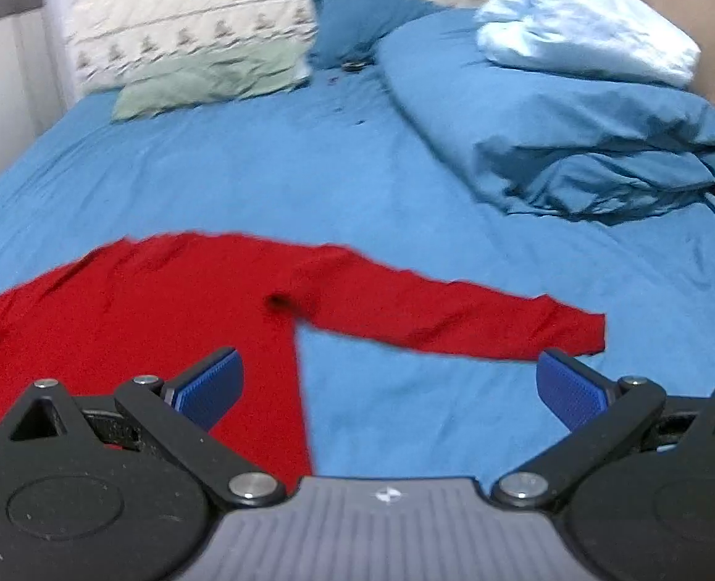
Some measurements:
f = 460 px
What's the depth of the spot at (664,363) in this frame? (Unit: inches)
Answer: about 16.0 in
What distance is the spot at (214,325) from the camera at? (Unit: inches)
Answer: about 20.3 in
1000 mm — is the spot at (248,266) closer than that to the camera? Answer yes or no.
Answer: yes
